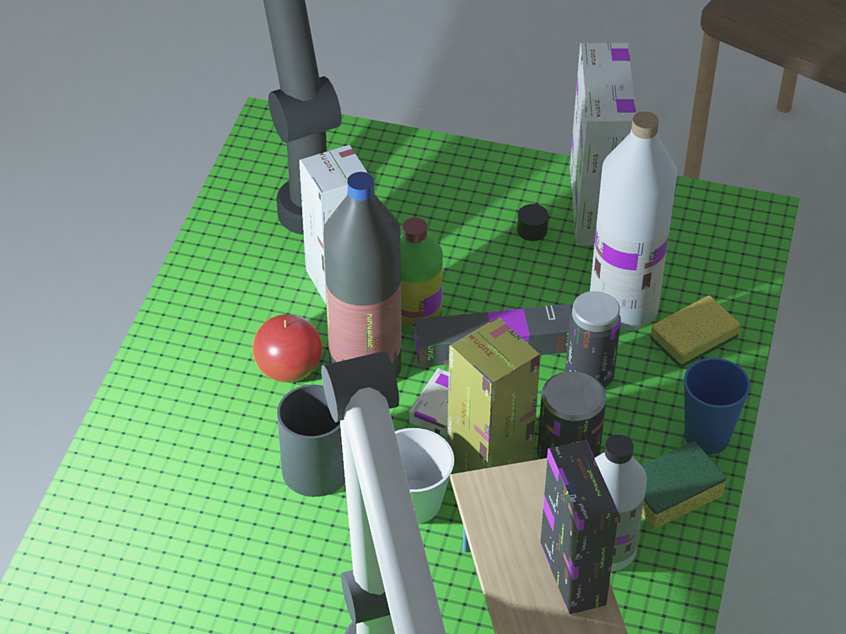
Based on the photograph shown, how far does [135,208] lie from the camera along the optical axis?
3.40 m

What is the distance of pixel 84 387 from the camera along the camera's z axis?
122.32 inches

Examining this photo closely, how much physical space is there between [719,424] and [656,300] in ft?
0.76

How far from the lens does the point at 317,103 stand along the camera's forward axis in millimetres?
2346

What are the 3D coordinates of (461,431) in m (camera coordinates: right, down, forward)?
(0.044, 0.131, 2.166)

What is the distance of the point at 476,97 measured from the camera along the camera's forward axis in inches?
141.94

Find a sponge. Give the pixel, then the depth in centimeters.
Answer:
[679, 484], 216.1 centimeters

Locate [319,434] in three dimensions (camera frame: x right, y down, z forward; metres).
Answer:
(-0.122, 0.138, 2.226)

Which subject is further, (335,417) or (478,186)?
(478,186)

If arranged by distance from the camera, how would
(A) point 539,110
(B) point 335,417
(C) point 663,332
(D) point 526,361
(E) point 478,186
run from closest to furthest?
(B) point 335,417
(D) point 526,361
(C) point 663,332
(E) point 478,186
(A) point 539,110

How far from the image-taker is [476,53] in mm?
3695

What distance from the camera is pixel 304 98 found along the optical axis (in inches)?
92.16

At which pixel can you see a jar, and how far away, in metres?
(593, 336), 2.224 metres

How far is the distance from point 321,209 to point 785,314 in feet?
3.97

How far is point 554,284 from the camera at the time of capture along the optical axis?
7.952 feet

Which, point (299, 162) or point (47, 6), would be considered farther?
point (47, 6)

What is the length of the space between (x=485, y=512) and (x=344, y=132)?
0.76 meters

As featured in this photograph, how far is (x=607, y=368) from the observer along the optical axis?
2.27 m

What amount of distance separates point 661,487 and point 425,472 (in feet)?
0.89
